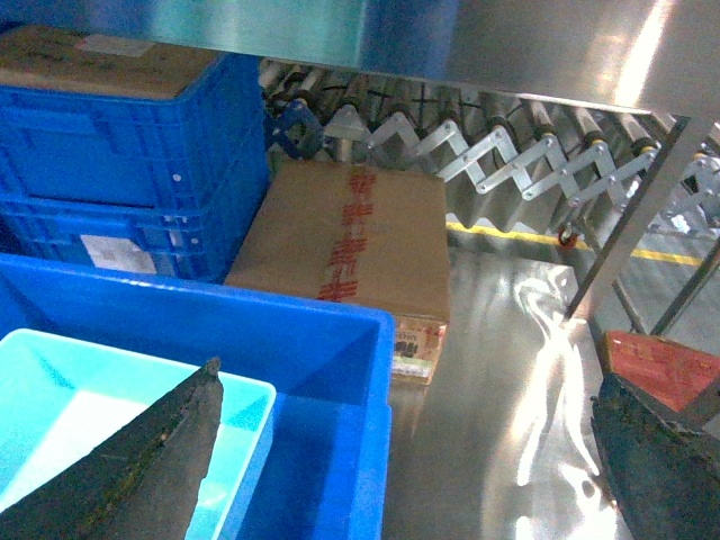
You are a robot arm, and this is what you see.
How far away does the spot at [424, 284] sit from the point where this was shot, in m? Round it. 0.78 m
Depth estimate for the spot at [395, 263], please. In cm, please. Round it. 81 cm
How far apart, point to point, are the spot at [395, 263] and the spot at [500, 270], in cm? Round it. 39 cm
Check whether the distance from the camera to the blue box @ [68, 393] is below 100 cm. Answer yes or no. yes
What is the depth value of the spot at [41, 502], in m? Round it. 0.06 m
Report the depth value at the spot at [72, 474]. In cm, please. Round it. 7 cm
